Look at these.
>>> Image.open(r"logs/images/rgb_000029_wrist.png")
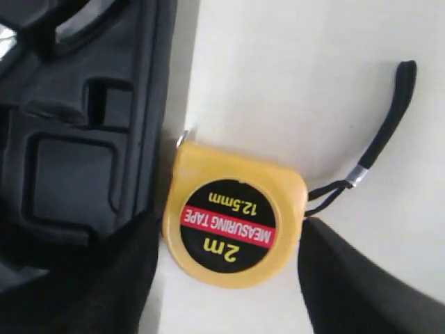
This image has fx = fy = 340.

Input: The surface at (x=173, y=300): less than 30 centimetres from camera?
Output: yes
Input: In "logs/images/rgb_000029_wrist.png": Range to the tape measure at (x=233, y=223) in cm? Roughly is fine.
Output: 14
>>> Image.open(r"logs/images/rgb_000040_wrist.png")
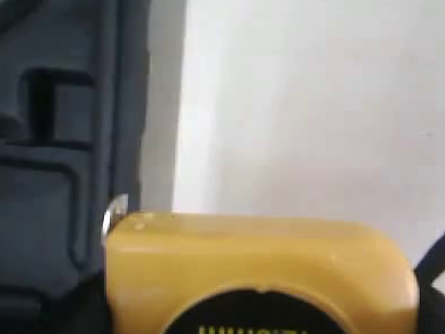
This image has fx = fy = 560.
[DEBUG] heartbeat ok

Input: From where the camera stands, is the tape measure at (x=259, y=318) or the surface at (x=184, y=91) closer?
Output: tape measure at (x=259, y=318)
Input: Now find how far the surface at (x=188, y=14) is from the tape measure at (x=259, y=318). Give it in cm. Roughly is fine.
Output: 10
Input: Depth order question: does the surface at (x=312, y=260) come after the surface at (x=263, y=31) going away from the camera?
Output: no
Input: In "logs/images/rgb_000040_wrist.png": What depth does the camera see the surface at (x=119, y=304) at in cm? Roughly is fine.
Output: 10
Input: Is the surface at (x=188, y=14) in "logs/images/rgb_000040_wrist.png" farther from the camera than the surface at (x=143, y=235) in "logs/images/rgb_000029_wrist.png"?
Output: yes
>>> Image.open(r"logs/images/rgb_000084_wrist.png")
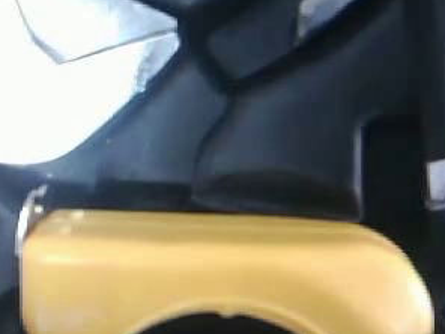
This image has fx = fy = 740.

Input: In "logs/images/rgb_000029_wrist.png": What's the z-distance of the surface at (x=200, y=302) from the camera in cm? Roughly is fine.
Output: 17
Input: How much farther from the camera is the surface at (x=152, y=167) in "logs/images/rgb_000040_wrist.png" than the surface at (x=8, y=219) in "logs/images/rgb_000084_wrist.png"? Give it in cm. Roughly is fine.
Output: 5
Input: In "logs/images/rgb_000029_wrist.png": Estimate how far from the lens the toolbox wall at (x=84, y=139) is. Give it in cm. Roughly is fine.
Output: 15
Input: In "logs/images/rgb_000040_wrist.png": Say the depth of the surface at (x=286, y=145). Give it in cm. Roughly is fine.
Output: 17
